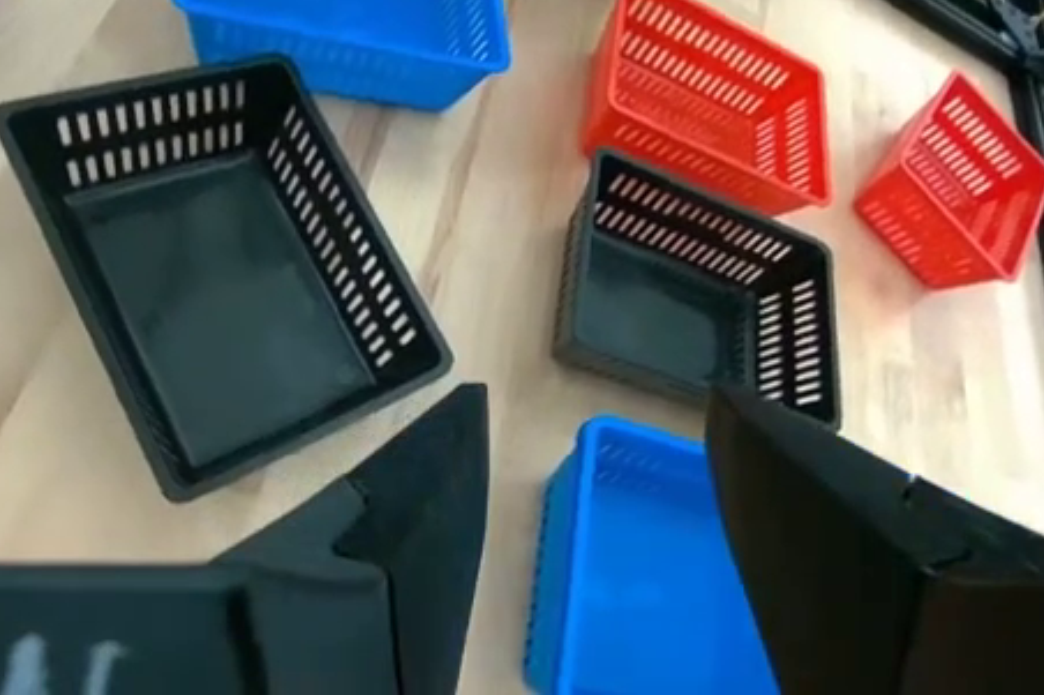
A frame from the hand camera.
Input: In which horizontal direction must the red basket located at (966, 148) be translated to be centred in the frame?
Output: left
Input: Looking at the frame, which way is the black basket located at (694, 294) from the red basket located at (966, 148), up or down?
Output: down
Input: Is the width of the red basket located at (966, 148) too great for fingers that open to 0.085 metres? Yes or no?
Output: yes
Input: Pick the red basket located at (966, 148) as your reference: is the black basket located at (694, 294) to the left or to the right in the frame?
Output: left
